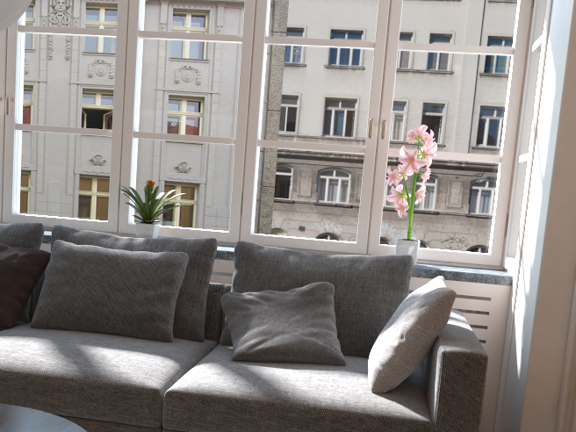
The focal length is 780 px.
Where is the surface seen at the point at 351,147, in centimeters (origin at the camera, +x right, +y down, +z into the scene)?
(33, -36, 412)

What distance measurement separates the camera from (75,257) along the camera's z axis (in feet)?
11.6

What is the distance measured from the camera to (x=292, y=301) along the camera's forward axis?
3.34 meters

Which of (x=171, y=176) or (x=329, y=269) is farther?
(x=171, y=176)

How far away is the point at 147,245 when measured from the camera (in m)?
3.67

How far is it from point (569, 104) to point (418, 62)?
55696 millimetres

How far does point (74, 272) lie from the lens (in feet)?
11.4

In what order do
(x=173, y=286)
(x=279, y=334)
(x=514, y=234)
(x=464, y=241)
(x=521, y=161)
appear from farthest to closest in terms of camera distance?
(x=464, y=241) > (x=514, y=234) > (x=521, y=161) > (x=173, y=286) > (x=279, y=334)

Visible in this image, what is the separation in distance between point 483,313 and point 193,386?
169cm

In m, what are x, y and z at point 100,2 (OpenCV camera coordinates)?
(-14.42, -16.32, 61.11)

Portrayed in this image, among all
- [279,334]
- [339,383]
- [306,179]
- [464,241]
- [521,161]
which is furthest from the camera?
[306,179]

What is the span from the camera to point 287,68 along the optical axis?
59.9 metres

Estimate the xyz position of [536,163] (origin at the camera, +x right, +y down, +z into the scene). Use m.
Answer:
(1.07, -0.22, 3.44)

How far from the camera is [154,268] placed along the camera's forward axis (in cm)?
347

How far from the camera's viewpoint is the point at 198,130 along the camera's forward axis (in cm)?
6032

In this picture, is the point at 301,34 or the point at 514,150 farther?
the point at 301,34

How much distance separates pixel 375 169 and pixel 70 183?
6036 centimetres

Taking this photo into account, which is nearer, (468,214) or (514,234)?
(514,234)

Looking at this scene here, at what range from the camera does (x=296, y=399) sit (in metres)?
2.69

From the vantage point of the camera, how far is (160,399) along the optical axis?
107 inches

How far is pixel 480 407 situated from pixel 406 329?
0.40 metres

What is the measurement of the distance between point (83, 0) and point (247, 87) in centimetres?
6125

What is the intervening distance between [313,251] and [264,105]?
5576 centimetres
